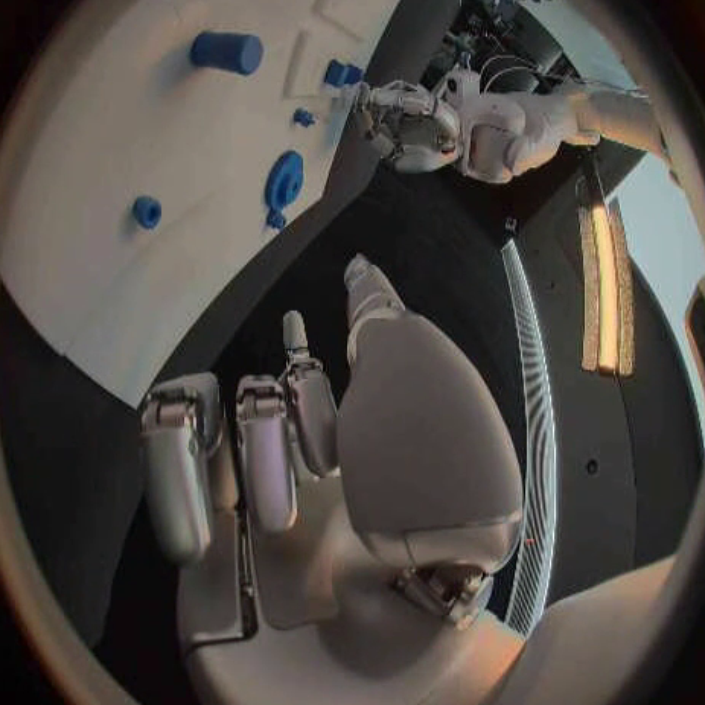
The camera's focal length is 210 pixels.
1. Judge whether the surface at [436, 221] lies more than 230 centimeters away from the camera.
nope
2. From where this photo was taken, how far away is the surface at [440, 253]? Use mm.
1381 millimeters
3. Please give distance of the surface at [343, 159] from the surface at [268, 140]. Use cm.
25.7 centimeters
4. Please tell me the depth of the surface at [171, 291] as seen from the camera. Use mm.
131 millimeters
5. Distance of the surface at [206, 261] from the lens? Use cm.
16.2 centimeters
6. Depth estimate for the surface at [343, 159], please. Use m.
0.343 meters
